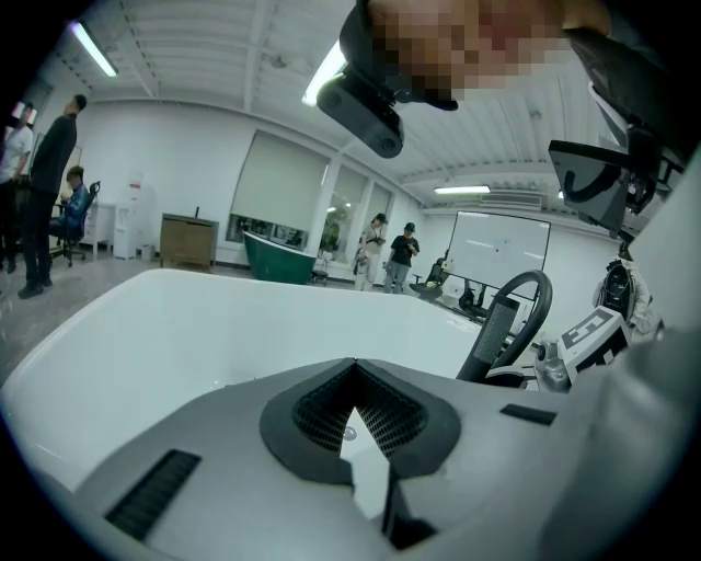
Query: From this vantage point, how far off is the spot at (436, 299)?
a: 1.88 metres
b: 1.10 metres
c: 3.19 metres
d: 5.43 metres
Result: c
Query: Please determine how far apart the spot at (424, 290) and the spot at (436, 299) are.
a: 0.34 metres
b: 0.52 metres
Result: b
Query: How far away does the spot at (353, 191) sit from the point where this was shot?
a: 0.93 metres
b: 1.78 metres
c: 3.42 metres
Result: c
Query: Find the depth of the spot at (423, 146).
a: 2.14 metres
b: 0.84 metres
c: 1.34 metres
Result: a
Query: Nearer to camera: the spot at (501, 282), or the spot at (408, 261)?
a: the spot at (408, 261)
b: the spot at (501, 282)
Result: b
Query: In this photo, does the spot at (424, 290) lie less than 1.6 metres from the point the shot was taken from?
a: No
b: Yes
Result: a
